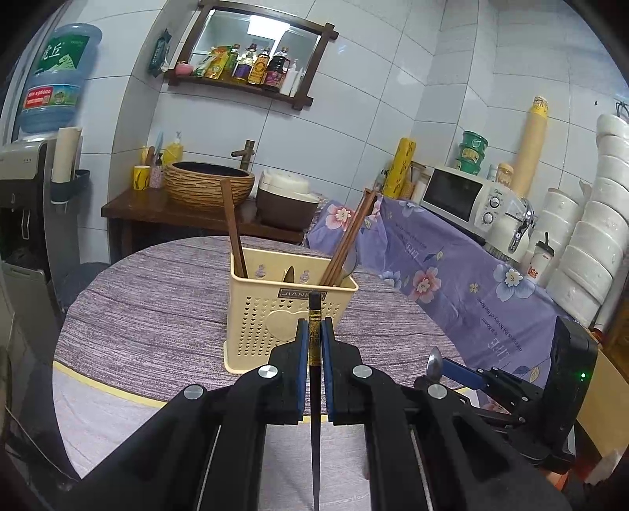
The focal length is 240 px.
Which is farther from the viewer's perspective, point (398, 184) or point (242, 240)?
point (398, 184)

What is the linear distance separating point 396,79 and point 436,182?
73.3 centimetres

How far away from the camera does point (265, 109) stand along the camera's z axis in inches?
39.45

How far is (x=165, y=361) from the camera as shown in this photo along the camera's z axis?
0.25m

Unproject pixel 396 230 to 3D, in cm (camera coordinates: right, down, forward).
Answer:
(39.7, -16.3, 112.3)

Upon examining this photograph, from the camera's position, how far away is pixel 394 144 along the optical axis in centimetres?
131.3

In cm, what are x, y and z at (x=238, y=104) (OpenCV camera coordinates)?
(-37.2, -77.9, 94.7)

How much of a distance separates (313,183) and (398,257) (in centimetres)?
61.4

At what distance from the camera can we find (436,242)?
35.35 inches

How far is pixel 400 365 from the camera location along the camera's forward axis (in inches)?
15.10

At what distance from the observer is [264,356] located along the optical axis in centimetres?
28.6

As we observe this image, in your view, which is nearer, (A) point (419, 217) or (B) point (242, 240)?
(B) point (242, 240)

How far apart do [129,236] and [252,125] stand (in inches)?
30.41

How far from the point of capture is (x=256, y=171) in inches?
45.47

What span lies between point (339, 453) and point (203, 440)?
0.24 meters

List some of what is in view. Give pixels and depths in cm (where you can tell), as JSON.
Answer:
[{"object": "black chopstick", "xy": [314, 337]}, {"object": "cream utensil basket", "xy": [274, 314], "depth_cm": 24.9}]

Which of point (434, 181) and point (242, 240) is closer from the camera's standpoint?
point (242, 240)

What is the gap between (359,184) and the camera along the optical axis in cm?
137.8
